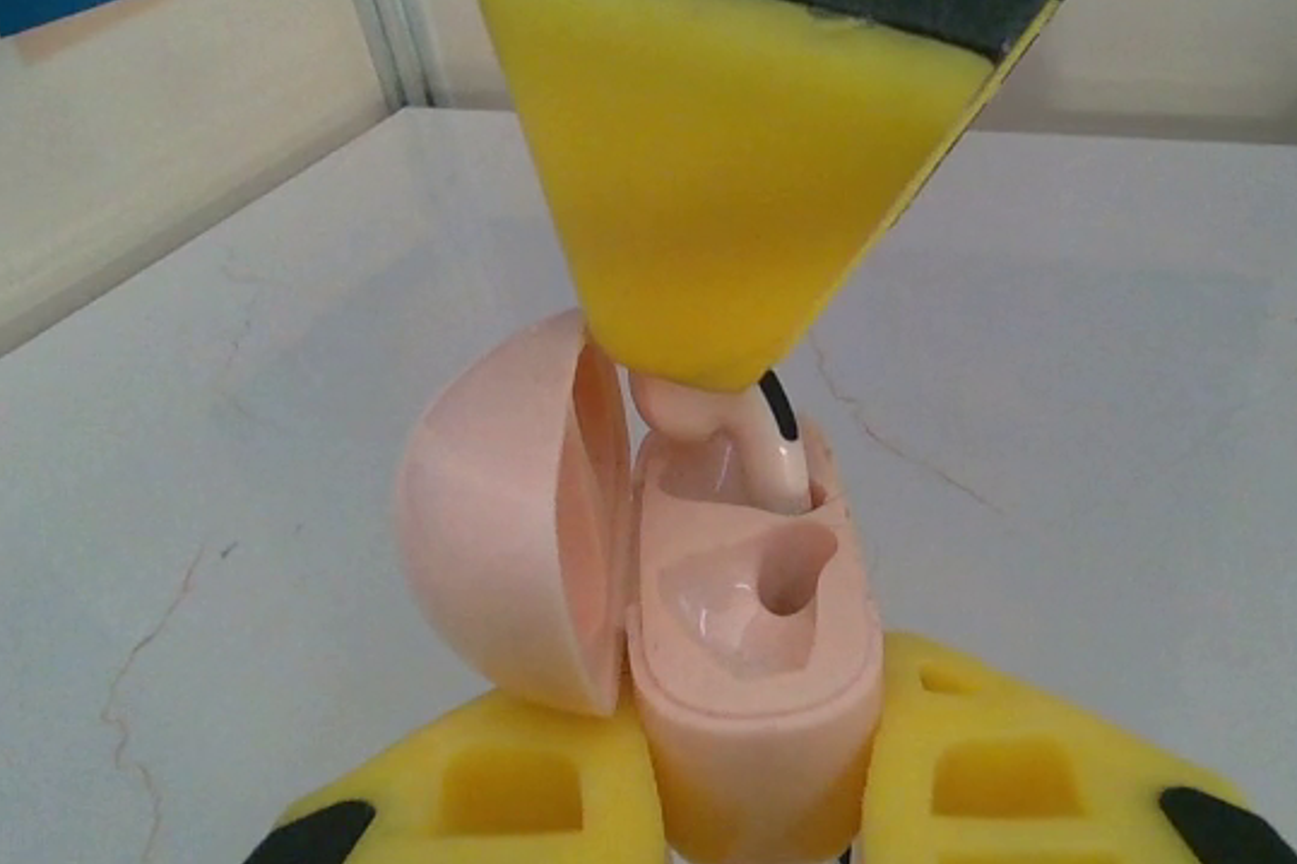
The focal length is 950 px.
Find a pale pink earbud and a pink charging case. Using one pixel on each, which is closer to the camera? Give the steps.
Pale pink earbud: pixel (759, 422), depth ≈ 8.9 cm
Pink charging case: pixel (554, 561), depth ≈ 6.3 cm
Depths: 6.3 < 8.9
Closer: pink charging case
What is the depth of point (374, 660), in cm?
29.4
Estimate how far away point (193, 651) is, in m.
0.304
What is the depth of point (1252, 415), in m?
0.346
